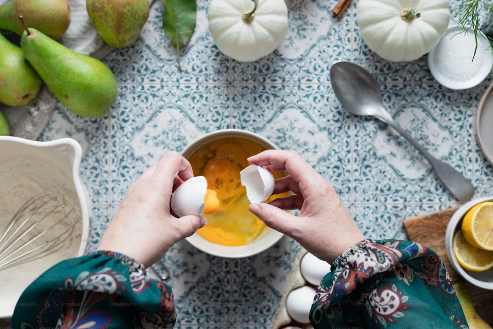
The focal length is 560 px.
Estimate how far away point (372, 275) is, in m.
0.497
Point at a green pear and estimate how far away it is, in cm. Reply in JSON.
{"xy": [71, 74], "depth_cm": 63.5}
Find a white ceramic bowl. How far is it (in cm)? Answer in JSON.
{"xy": [264, 235], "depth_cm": 65.0}
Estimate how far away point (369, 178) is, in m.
0.702
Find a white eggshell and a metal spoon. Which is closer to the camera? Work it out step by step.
White eggshell: pixel (190, 197), depth ≈ 54.0 cm
Metal spoon: pixel (370, 104), depth ≈ 69.4 cm
Compare the depths: 54.0 < 69.4
Closer: white eggshell
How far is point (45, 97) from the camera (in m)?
0.684
